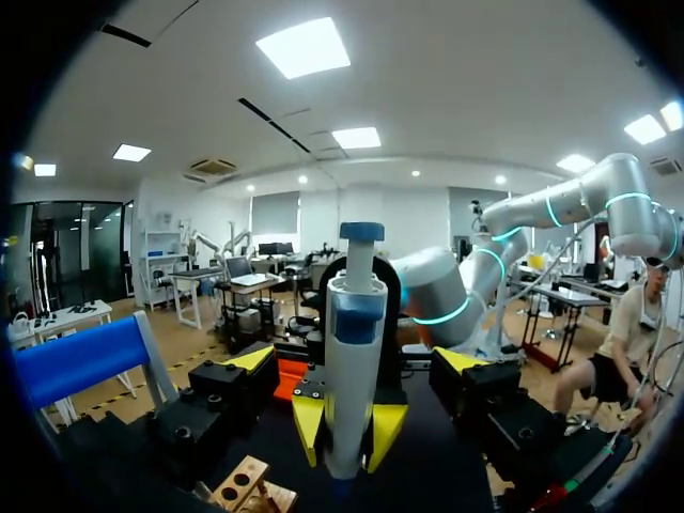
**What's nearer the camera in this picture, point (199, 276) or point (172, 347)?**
Point (172, 347)

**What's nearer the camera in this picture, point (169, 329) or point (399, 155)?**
Point (169, 329)

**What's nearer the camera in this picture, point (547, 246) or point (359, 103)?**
Point (359, 103)

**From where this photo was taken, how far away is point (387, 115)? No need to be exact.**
Roughly 2.2 metres

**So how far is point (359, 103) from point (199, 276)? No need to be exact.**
Roughly 2.9 metres

